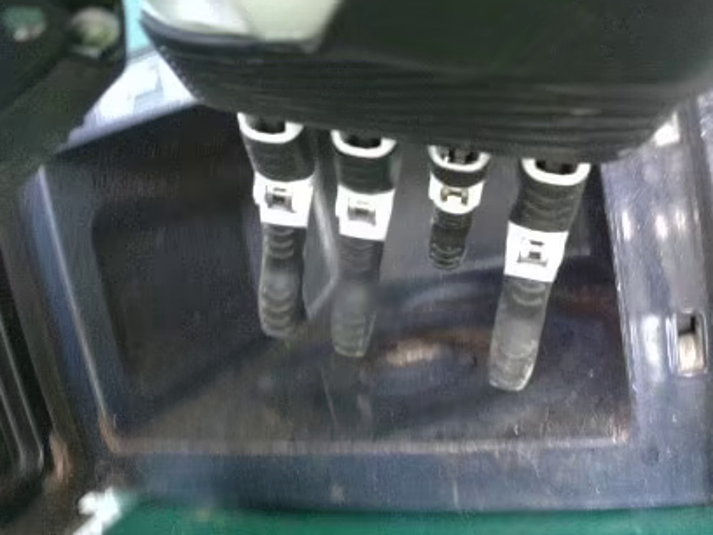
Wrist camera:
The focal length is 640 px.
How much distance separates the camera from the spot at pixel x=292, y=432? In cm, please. 30.1 cm
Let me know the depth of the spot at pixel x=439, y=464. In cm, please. 26.3 cm
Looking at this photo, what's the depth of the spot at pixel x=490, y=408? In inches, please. 10.8 in
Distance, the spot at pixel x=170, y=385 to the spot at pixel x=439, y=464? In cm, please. 16.5 cm
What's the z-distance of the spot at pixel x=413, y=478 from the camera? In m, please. 0.269 m
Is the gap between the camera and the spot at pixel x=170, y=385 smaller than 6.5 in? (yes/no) no
